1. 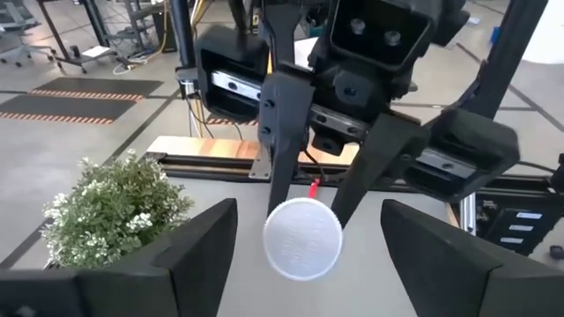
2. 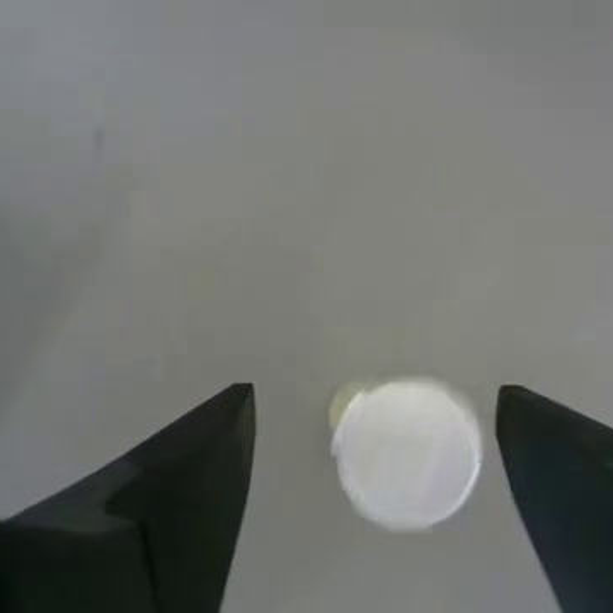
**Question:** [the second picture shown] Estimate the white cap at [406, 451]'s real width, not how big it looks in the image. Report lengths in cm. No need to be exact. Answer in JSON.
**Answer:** {"value_cm": 3}

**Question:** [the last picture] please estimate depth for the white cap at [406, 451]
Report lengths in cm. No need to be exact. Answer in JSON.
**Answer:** {"value_cm": 10}

